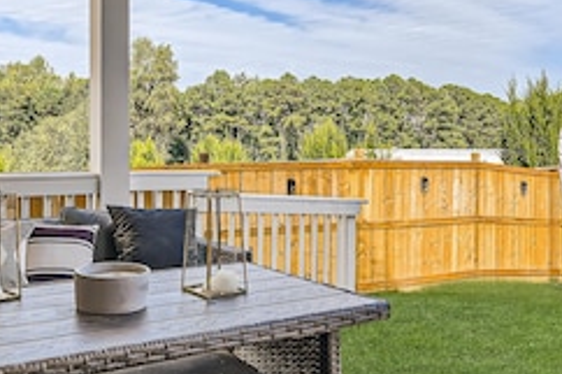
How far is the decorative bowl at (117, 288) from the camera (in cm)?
177.1
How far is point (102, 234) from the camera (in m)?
3.180
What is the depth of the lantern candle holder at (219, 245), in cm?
202.5
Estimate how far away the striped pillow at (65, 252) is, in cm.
291.0
